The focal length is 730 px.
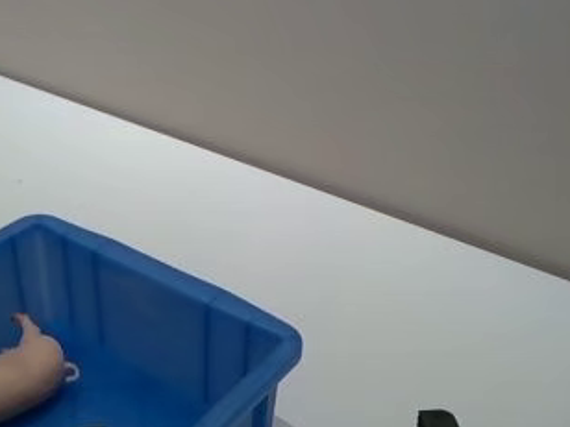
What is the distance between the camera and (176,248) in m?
0.51

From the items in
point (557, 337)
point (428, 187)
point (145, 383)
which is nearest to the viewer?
point (145, 383)

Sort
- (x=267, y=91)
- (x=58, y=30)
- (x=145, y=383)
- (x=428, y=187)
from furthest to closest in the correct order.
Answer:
(x=58, y=30) → (x=267, y=91) → (x=428, y=187) → (x=145, y=383)

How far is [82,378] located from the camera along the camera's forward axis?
38.5 centimetres

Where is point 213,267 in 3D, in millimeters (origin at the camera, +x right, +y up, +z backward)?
(-48, -36, -490)

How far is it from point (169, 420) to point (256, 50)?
1.034 ft

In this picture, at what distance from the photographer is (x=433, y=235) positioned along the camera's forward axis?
541mm

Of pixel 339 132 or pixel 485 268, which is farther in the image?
pixel 339 132

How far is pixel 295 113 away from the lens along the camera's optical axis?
0.58 meters

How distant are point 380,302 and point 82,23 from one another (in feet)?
1.26

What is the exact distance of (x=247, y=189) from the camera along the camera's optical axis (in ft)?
1.90

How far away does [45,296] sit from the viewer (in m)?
0.41

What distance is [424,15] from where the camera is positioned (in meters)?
0.49

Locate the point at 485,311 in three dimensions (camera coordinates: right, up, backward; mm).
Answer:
(128, -63, -471)

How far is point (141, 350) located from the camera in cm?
38.5

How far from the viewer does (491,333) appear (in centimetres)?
45.2

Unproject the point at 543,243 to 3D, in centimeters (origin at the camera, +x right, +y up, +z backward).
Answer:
(17.8, -2.1, -51.3)

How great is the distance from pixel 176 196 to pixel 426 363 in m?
0.24

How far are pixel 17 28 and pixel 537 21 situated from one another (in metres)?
0.49

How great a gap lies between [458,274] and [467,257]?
0.076 ft

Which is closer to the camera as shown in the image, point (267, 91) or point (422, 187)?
point (422, 187)

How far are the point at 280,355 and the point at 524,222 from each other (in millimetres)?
266
